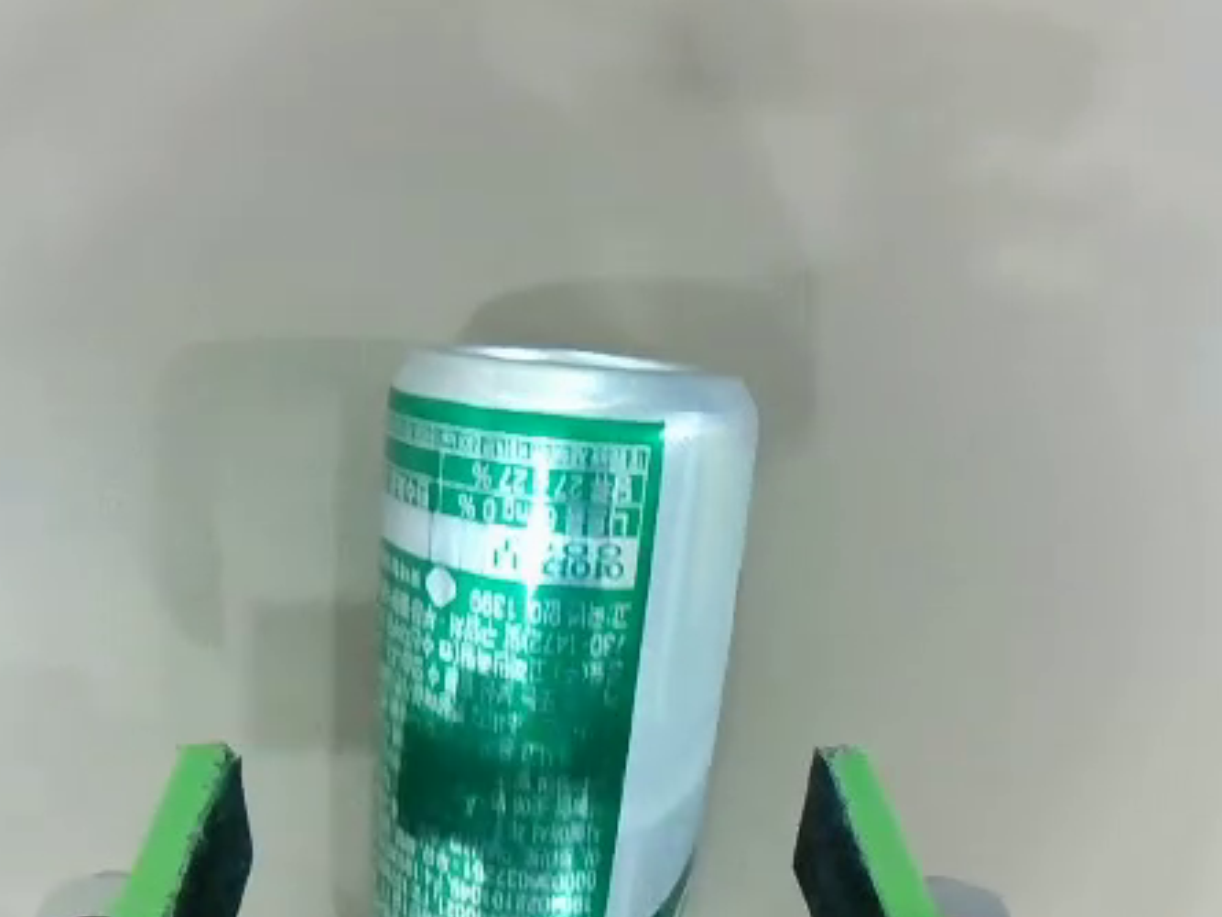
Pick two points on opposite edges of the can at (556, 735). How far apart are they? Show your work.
Real span ≈ 4.6 cm
Endpoints: (381, 724), (713, 745)
Span in the image = √((713 - 381)² + (745 - 724)²) = 333 px
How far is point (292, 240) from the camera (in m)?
0.152
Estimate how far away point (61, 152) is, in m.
0.144
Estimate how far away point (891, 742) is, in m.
0.185
